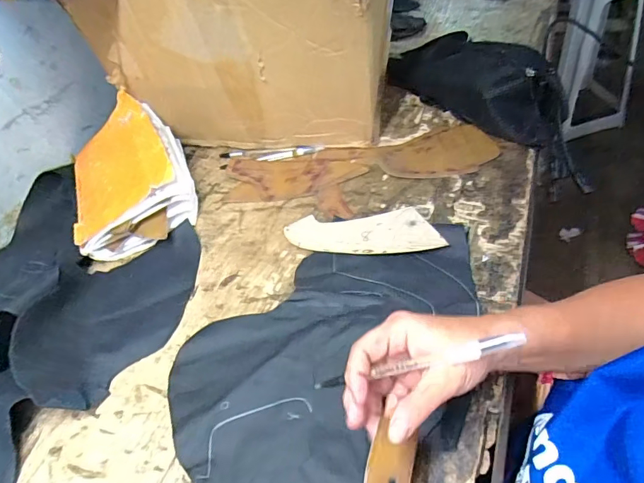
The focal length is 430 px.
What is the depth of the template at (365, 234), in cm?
50.6
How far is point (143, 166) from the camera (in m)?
0.522
